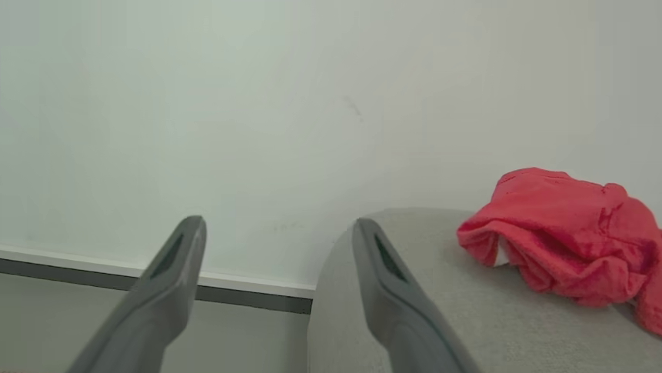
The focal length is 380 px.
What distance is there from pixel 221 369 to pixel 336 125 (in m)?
0.46

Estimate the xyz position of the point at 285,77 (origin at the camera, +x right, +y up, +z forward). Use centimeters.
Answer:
(-7.2, 16.5, 56.7)

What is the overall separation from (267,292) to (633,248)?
0.57 m

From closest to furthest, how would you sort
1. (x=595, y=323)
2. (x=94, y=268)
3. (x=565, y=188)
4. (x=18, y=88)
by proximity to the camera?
(x=595, y=323) → (x=565, y=188) → (x=18, y=88) → (x=94, y=268)

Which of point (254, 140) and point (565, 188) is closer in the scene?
point (565, 188)

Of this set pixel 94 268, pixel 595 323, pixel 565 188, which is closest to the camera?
pixel 595 323

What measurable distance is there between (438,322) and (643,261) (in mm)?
347

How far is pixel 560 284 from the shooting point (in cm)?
32.1

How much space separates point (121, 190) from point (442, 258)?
1.778ft

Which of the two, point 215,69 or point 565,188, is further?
point 215,69

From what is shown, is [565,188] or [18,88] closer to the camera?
[565,188]

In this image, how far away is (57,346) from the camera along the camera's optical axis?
57.6 cm

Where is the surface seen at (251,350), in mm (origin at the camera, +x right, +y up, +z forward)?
(-149, -302, 662)

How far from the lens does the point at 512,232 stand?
0.34 metres

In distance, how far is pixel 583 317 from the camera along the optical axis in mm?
330

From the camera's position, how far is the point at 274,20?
53.4 cm

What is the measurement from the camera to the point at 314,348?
0.49 metres

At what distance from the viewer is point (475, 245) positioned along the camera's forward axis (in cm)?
37.7

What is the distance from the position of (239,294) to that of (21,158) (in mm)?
470

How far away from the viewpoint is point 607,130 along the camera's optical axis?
0.63 metres

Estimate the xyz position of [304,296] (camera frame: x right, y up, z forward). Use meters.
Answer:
(-0.055, -0.218, 0.732)

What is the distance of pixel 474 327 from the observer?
0.32 metres

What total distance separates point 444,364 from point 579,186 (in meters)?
0.39
